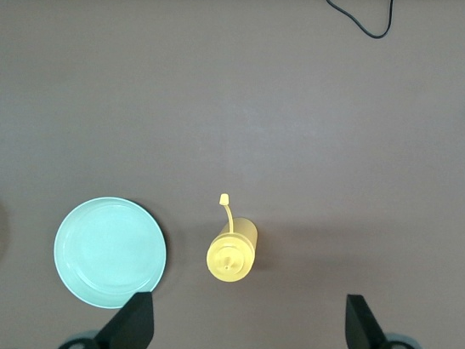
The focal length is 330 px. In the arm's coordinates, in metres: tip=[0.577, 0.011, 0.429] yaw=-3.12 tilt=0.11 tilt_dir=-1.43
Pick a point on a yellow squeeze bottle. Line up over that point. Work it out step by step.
Yellow squeeze bottle: at (231, 253)
Where the gripper would land: (269, 213)
Gap right in the image ≈ -0.046 m
Gap up in the image ≈ -0.033 m
Image right, in the arm's axes = (cos(yaw), sin(yaw)) = (cos(-3.12), sin(-3.12)) = (-1.000, -0.022)
Image up, in the arm's axes = (-sin(yaw), cos(yaw)) = (0.022, -1.000)
Move = gap right × image right + gap up × image up = -0.046 × (-1.000, -0.022) + (-0.033) × (0.022, -1.000) = (0.045, 0.034) m
Goal = tip + move = (0.577, 0.011) + (0.045, 0.034) = (0.622, 0.045) m
Length of the move = √(0.045² + 0.034²) = 0.056 m
Lined up before the move (within 0.02 m)? 0.056 ≥ 0.02, so no
